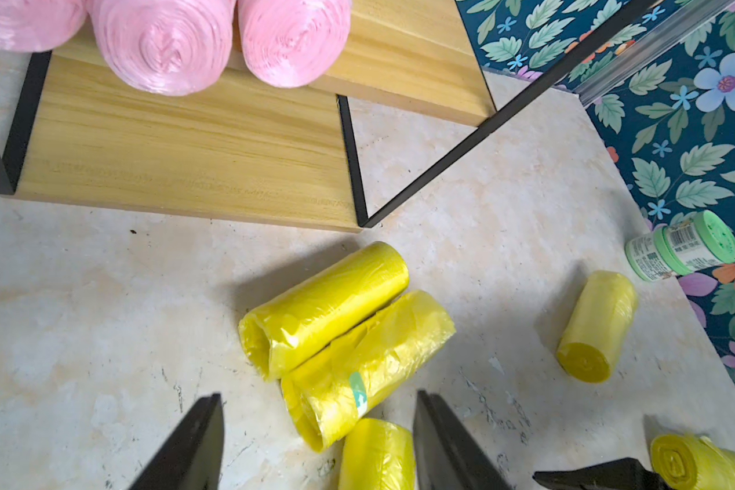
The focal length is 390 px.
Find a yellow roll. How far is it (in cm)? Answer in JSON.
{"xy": [295, 323], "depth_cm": 26.9}
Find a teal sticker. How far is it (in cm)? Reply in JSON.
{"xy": [353, 378], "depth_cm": 26.8}
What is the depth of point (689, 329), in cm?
58.3
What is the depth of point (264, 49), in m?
0.16
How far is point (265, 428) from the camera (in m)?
0.28
